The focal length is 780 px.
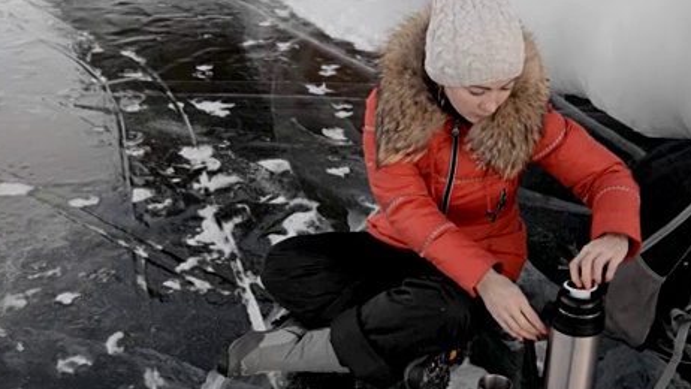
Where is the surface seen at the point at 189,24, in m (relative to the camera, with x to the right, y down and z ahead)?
(-1.27, -1.39, 6.47)

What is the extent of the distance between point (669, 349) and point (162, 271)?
185cm

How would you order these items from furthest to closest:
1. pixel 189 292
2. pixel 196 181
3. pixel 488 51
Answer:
pixel 196 181
pixel 189 292
pixel 488 51

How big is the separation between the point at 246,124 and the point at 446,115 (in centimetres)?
235

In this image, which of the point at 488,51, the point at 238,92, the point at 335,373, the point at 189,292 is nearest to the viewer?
the point at 488,51

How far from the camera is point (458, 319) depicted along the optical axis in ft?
7.15

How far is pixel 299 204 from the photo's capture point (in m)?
3.54

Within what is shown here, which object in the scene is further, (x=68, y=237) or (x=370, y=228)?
(x=68, y=237)

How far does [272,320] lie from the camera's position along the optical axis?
2.75 meters

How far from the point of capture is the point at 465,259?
208cm

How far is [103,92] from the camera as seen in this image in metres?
4.89

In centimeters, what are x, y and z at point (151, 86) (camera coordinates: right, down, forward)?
(-122, -68, 500)

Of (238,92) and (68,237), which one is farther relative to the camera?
(238,92)

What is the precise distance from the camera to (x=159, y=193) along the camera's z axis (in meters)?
3.63

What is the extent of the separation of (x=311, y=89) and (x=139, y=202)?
1771 mm

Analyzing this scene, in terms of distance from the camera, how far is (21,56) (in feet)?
18.2

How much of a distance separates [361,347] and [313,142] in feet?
6.92

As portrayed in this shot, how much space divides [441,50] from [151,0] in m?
5.81

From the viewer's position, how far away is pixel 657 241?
7.53ft

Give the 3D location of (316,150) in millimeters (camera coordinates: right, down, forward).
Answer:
(-151, -230, 4085)

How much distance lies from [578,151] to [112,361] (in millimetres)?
1617

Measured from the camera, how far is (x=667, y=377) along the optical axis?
225 cm
